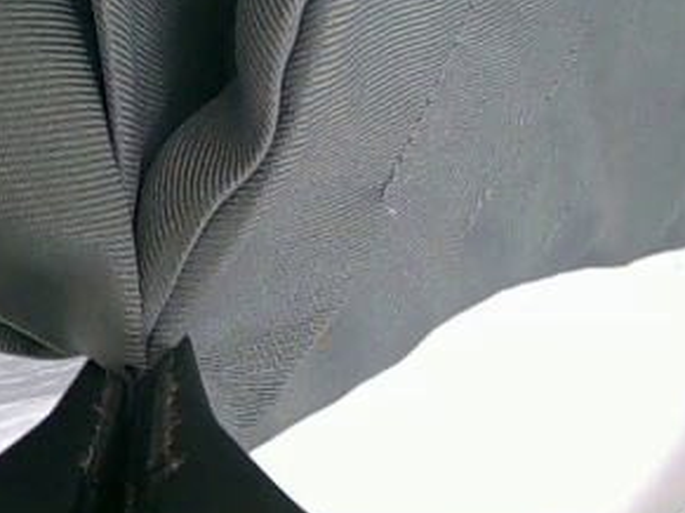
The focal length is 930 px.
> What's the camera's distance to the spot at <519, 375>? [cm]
The depth is 37.1cm.
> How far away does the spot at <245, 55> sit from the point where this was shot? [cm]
It's about 14.5cm away.
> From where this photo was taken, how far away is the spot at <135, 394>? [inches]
Looks like 4.6in.
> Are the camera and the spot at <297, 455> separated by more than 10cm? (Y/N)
Y
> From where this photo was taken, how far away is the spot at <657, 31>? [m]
I'd say 0.256m.
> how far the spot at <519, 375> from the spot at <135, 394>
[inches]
They're about 10.7in apart.
